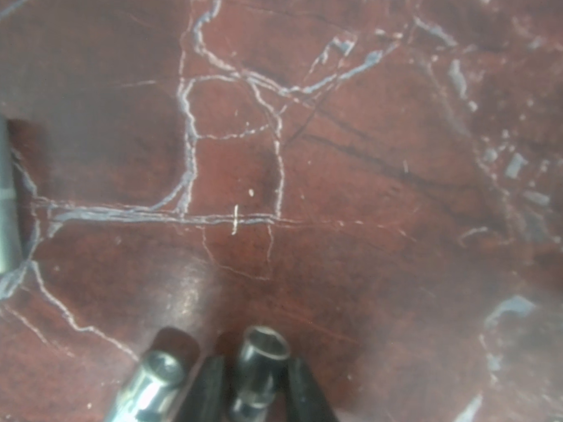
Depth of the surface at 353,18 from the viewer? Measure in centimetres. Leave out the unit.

8.9

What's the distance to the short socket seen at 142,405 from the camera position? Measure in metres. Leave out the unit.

0.082

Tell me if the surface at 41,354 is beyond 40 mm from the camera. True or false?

true

